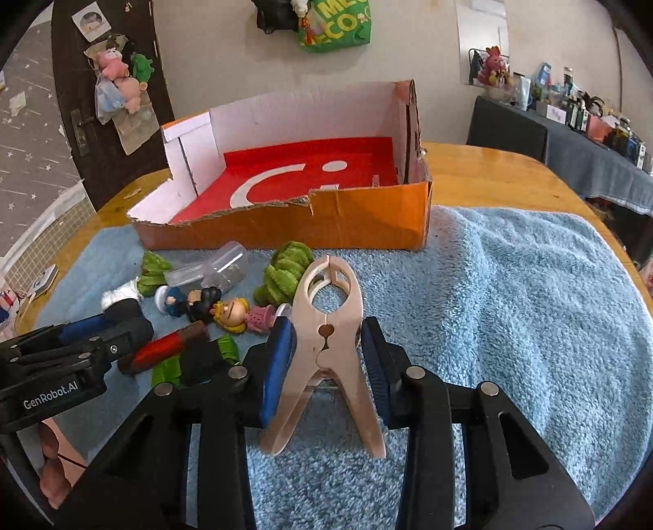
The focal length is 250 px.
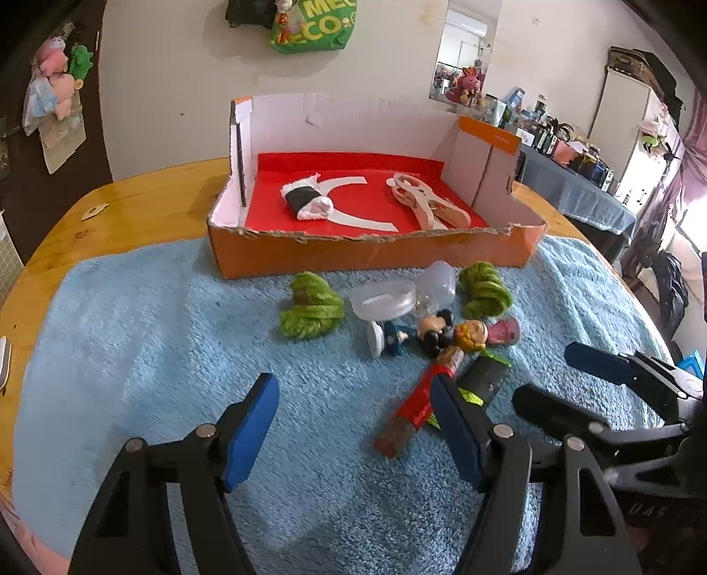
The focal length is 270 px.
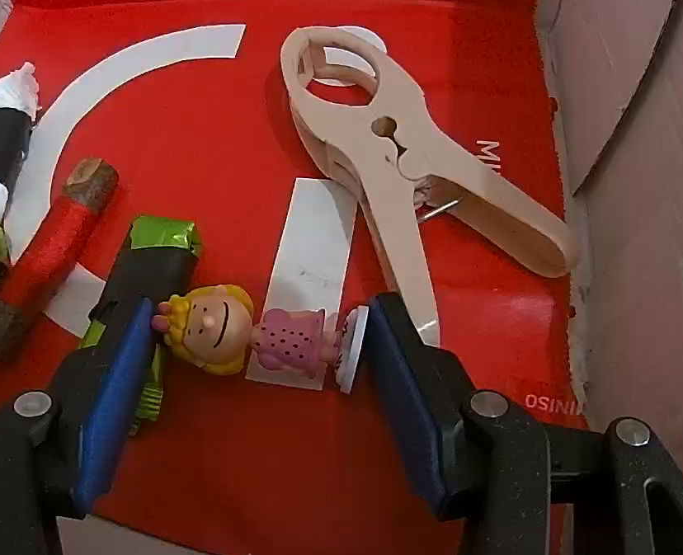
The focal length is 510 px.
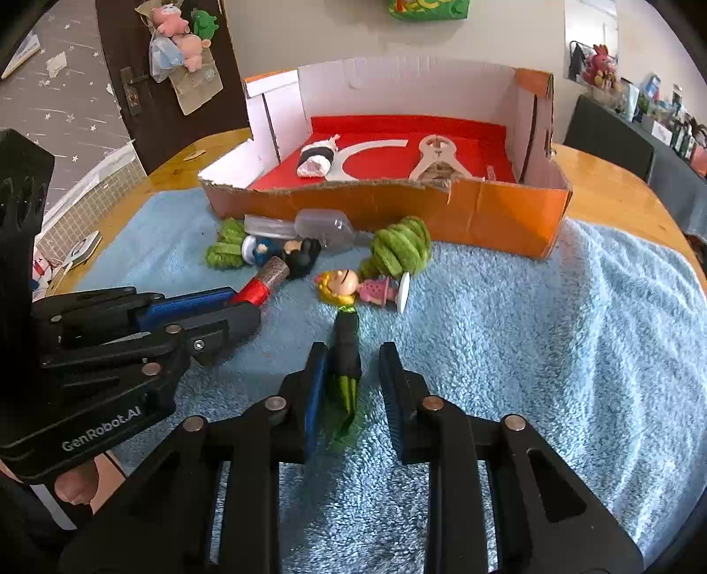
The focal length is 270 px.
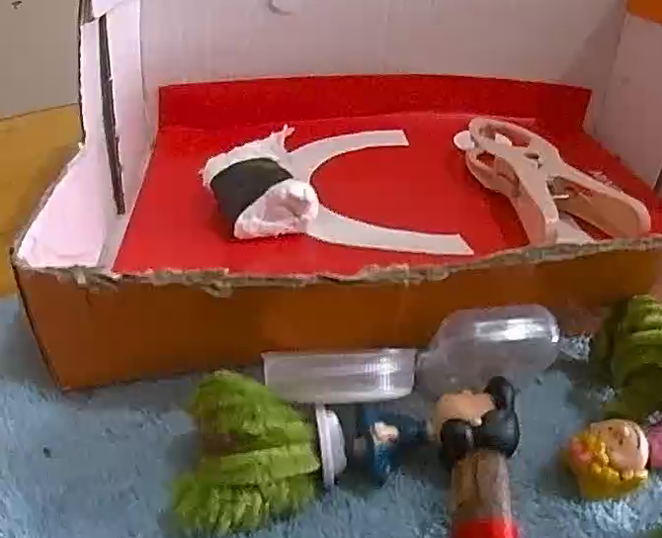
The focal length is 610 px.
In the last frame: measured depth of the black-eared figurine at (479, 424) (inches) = 5.4
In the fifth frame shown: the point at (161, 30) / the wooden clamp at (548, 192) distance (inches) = 8.6
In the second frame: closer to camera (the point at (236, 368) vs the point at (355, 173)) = point at (236, 368)
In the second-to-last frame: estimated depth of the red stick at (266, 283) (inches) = 5.7
